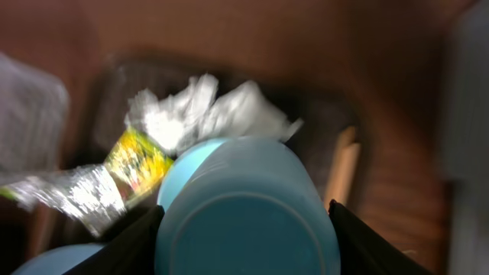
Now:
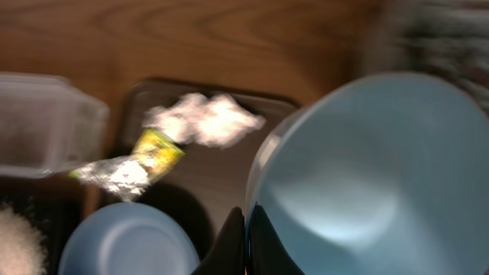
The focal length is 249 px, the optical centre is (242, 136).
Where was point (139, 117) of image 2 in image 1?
[118, 105]
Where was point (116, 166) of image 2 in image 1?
[77, 181]
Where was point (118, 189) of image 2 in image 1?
[81, 213]
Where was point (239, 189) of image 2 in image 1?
hidden
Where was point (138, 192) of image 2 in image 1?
[109, 219]
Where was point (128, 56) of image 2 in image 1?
[104, 14]
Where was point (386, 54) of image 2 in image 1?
out of view
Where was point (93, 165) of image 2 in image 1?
[38, 179]
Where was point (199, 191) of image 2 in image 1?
hidden
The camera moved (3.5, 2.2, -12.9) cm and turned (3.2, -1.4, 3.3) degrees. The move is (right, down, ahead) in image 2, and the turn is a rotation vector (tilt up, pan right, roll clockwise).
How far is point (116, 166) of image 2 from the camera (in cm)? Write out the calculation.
In image 1: (77, 181)
Lens distortion: small
With the camera's turn undone = (77, 181) rotated by (-3.2, 1.4, -3.3) degrees = (87, 204)
Disparity in y = 204 - 166 = 38 px
Pixels from centre = 204 - 136 = 68 px
Depth = (focal length · move down - pixels from centre · move ahead) / disparity = (249 · 2.2 - 68 · (-12.9)) / 38 = (547.8 - (-877.2)) / 38 = 1425 / 38 = 37.5 cm
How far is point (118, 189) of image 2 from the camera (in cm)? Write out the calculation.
In image 1: (81, 213)
Lens distortion: small
With the camera's turn undone = (81, 213) rotated by (-3.2, 1.4, -3.3) degrees = (91, 236)
Disparity in y = 236 - 189 = 47 px
Pixels from centre = 236 - 136 = 100 px
Depth = (focal length · move down - pixels from centre · move ahead) / disparity = (249 · 2.2 - 100 · (-12.9)) / 47 = (547.8 - (-1290)) / 47 = 1837.8 / 47 = 39.1 cm
